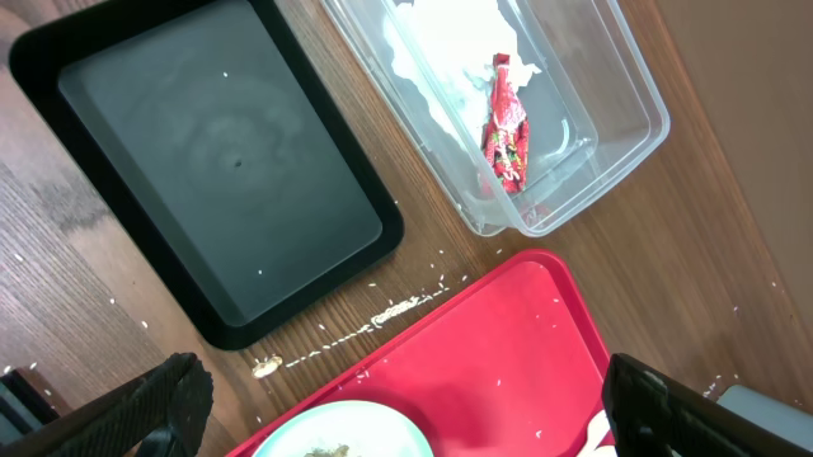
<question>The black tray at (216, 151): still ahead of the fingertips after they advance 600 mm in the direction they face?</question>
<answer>no</answer>
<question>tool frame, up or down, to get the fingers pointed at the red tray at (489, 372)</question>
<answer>down</answer>
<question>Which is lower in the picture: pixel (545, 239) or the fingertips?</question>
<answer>the fingertips</answer>
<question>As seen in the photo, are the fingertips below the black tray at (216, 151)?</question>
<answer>yes</answer>
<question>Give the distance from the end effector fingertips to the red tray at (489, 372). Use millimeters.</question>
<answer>about 366 mm</answer>
